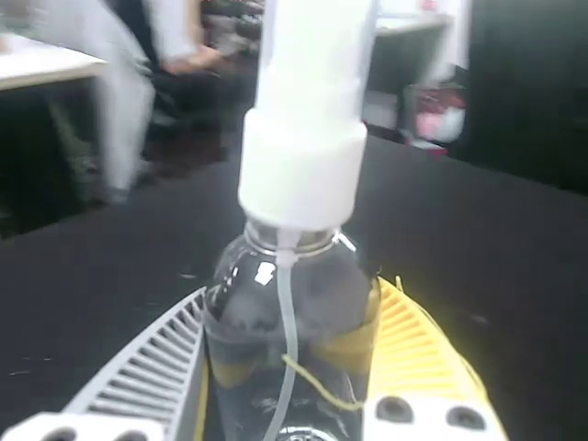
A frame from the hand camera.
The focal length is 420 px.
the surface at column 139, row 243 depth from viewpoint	338 mm.
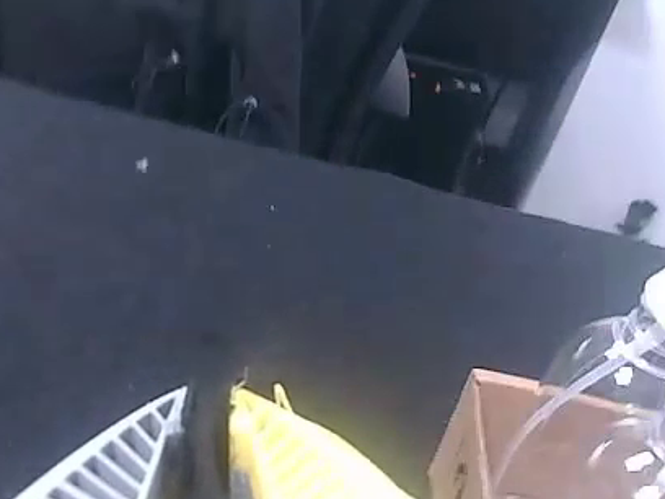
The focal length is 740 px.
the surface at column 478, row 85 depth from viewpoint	1756 mm.
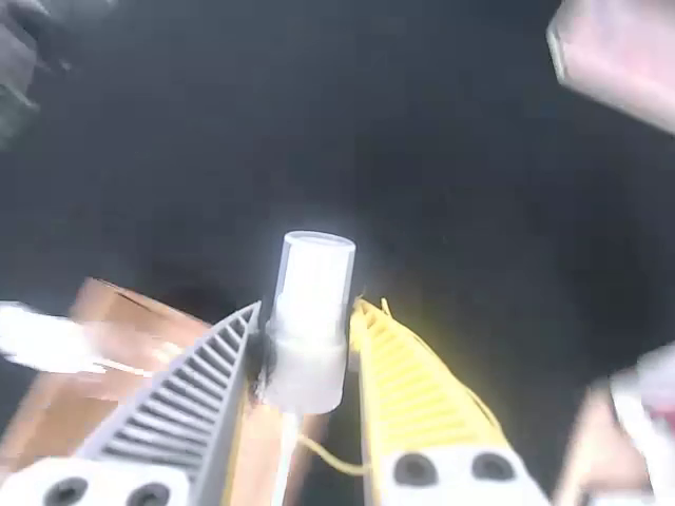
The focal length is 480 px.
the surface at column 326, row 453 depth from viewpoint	307 mm.
